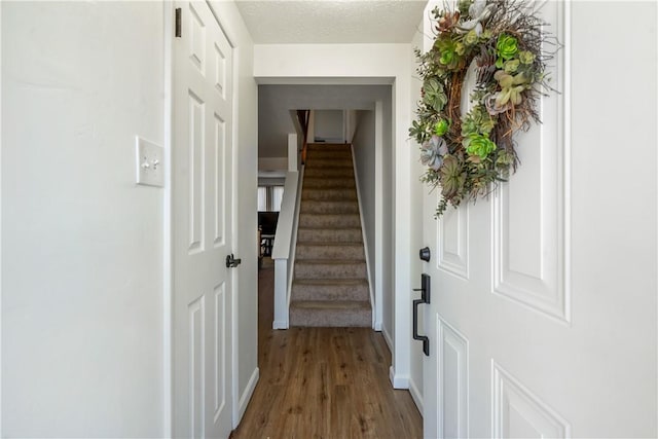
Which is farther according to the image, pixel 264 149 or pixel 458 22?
pixel 264 149

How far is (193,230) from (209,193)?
217 millimetres

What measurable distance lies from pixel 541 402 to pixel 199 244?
3.86 feet

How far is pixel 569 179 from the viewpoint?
20.7 inches

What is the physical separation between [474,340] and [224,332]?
1.20 meters

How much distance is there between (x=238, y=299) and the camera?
175cm

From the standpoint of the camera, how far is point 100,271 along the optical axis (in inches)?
27.5

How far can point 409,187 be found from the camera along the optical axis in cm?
208

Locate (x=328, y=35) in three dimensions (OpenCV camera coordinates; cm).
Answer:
(0, -116, 196)

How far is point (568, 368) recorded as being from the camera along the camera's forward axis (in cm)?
53

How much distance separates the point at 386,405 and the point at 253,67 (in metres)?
2.32

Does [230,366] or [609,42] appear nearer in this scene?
[609,42]

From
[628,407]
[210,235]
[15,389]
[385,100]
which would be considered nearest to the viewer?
[628,407]

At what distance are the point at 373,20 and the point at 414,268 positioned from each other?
153 centimetres

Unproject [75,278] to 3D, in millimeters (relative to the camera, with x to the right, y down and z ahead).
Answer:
(-511, 118, 628)

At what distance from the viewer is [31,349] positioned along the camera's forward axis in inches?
21.1

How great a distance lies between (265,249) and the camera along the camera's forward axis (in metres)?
8.56

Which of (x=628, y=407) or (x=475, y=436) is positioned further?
(x=475, y=436)

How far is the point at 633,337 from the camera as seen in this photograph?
41 cm

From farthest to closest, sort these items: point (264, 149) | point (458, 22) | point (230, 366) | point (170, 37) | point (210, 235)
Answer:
point (264, 149) → point (230, 366) → point (210, 235) → point (170, 37) → point (458, 22)

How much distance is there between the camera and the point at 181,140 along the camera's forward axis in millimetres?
1093

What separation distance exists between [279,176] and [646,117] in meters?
8.77

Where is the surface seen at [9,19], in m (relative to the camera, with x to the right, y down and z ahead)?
(-0.51, -0.32, 0.50)
